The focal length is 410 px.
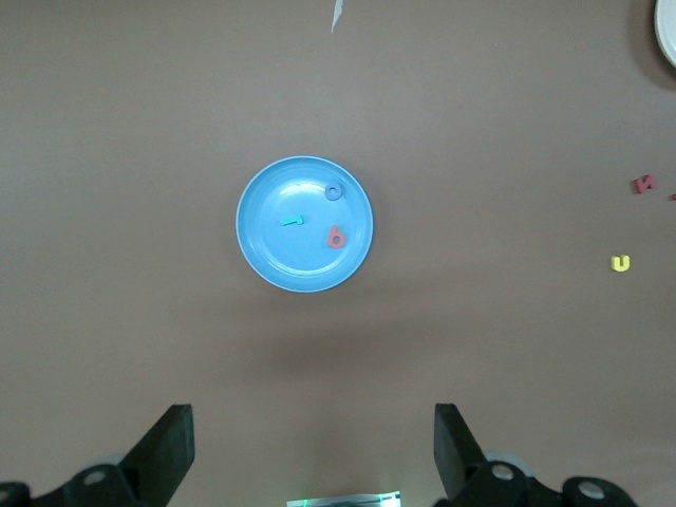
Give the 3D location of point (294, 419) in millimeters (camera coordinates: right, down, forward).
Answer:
(-77, 266, 671)

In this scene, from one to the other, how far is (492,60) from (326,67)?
0.236 metres

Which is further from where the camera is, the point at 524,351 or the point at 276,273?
the point at 524,351

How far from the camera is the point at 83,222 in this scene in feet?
2.010

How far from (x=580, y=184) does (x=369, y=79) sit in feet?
1.152

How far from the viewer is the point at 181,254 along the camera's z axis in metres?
0.622

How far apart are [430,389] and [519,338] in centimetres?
16.3

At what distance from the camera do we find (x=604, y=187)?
611mm

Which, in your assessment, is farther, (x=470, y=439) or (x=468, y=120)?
(x=468, y=120)

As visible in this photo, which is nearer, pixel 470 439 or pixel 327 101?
pixel 470 439

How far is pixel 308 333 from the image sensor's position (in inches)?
25.42

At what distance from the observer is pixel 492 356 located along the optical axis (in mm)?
655

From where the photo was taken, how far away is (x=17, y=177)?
0.601 m

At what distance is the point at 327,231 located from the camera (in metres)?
0.613

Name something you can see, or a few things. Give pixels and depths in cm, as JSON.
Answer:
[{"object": "round mid-blue plate", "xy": [259, 248], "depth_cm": 61.1}, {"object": "job letters", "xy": [336, 241], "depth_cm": 61.4}]

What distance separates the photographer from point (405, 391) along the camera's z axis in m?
0.663

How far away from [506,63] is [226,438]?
28.53 inches

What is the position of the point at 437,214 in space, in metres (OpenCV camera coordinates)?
(0.145, -0.065, 0.616)
